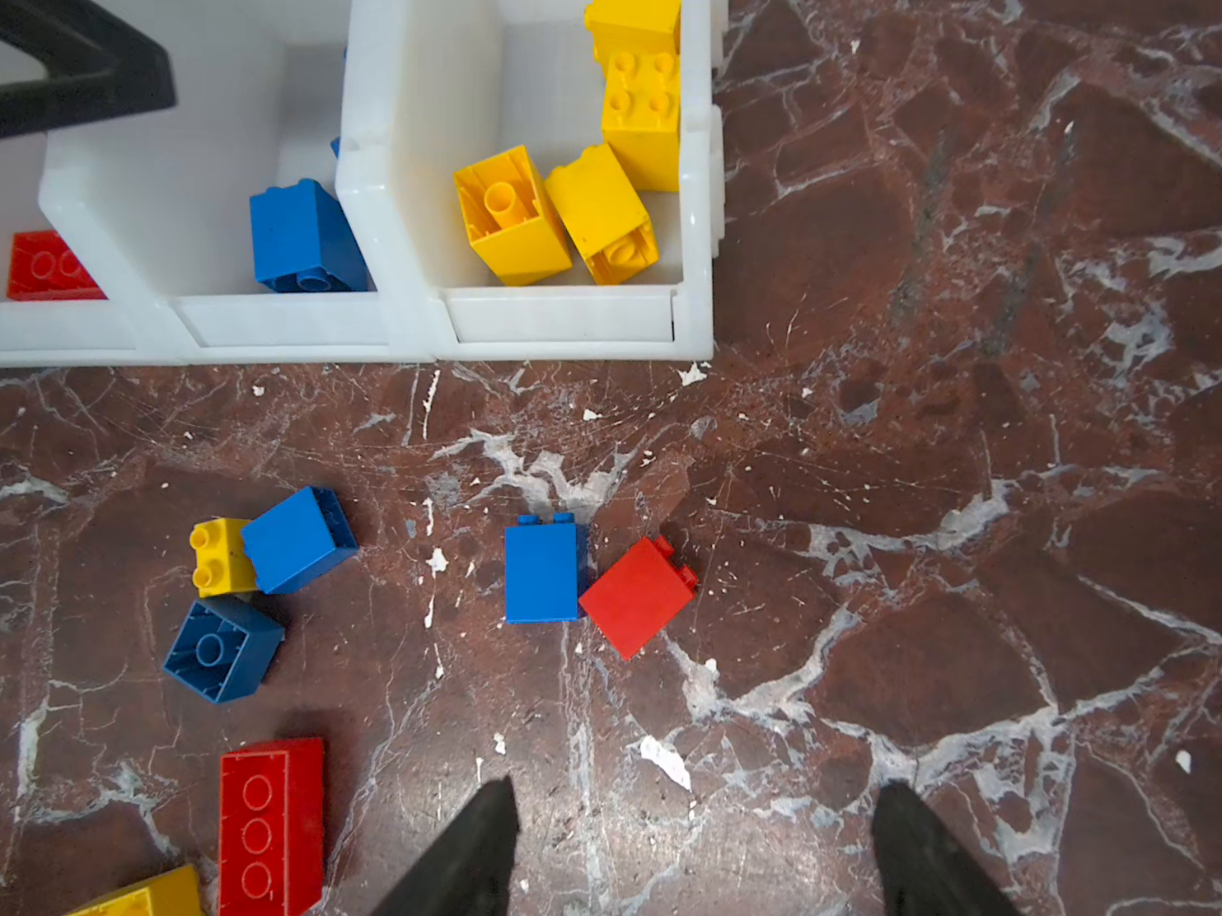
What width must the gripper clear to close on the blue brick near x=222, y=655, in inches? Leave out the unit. 1.6
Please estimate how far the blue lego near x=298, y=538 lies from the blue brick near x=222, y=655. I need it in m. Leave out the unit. 0.056
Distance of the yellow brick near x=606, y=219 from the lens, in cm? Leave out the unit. 23.0
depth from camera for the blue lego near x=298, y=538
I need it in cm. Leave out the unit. 25.1
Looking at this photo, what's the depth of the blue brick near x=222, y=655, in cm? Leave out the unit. 24.4
